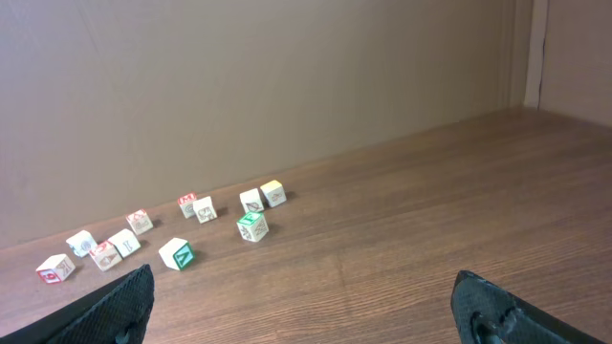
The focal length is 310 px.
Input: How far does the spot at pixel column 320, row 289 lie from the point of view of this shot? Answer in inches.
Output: That's 13.2 inches.
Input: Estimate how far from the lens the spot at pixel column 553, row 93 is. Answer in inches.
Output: The spot at pixel column 553, row 93 sits about 22.9 inches away.
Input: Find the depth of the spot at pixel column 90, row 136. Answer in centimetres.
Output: The spot at pixel column 90, row 136 sits about 56.3 centimetres away.
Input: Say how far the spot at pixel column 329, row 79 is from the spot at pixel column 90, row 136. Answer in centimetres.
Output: Estimated: 45.1 centimetres.
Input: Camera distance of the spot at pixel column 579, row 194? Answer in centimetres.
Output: The spot at pixel column 579, row 194 sits about 36.6 centimetres away.
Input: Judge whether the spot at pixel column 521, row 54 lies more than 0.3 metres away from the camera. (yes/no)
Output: Yes.
